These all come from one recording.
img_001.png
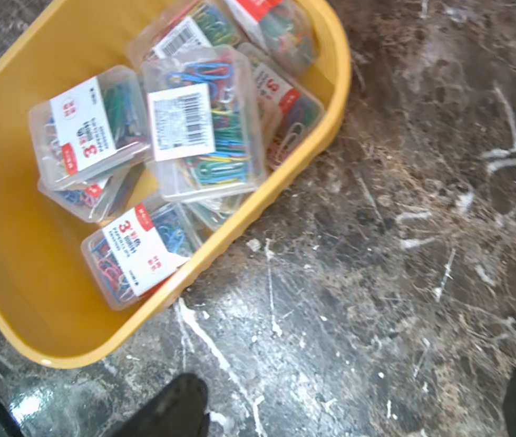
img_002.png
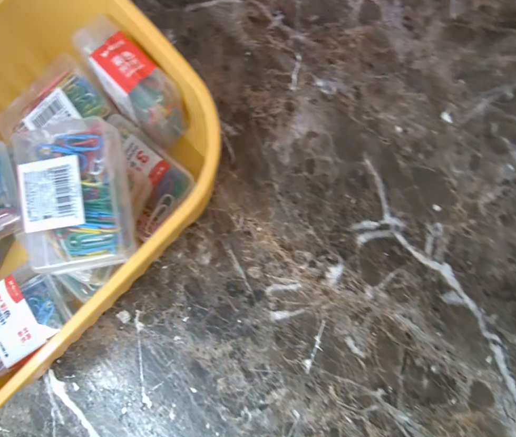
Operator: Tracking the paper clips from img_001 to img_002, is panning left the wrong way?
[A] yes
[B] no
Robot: B
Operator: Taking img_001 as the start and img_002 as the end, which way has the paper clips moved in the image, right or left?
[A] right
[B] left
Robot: B
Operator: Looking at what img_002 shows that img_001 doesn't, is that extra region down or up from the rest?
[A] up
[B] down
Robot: A
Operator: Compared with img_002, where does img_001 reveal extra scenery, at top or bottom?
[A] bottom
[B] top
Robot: A
